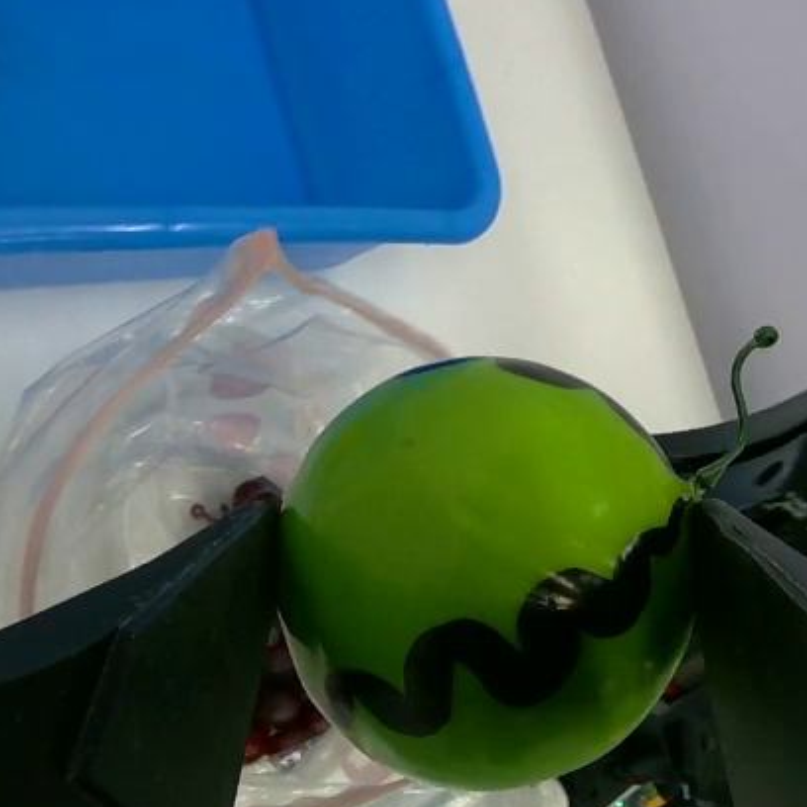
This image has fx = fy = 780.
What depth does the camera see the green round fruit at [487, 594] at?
The camera is 12.0 centimetres from the green round fruit at [487, 594].

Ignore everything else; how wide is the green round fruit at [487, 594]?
Close to 6.9 centimetres.

